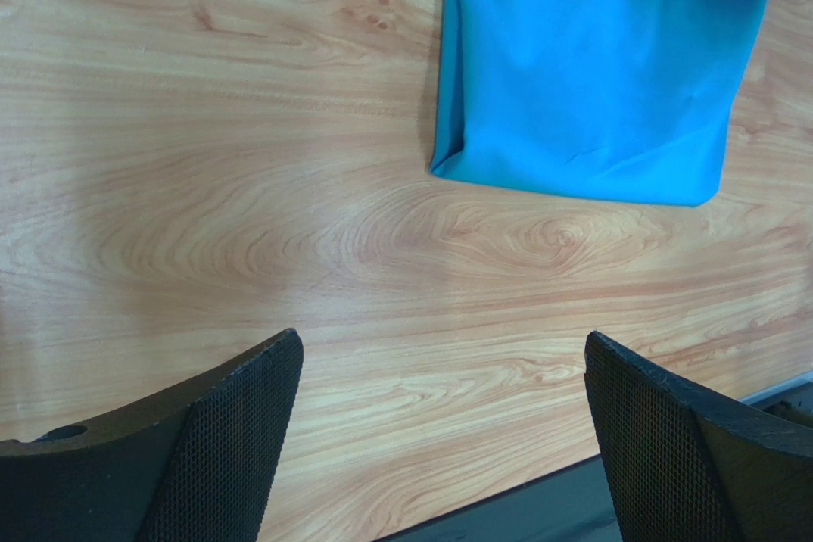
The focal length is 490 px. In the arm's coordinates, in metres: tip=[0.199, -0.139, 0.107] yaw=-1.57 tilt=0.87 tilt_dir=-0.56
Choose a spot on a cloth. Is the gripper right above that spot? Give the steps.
Cloth: at (587, 89)
Spot straight below the gripper: (330, 286)
Gap right in the picture ~ 0.139 m
Gap up in the picture ~ 0.101 m
Picture right, in the arm's axes = (cos(yaw), sin(yaw)) = (cos(-1.57), sin(-1.57)) = (0.001, -1.000)
Picture up, in the arm's axes = (-sin(yaw), cos(yaw)) = (1.000, 0.001)
Move = gap right * picture right + gap up * picture up = 0.139 * (0.001, -1.000) + 0.101 * (1.000, 0.001) = (0.101, -0.139) m
New position = tip + move = (0.199, -0.139) + (0.101, -0.139) = (0.300, -0.278) m
Length of the move = sqrt(0.101**2 + (-0.139)**2) = 0.172 m
Lined up (within 0.02 m)? 0.172 >= 0.02, so no
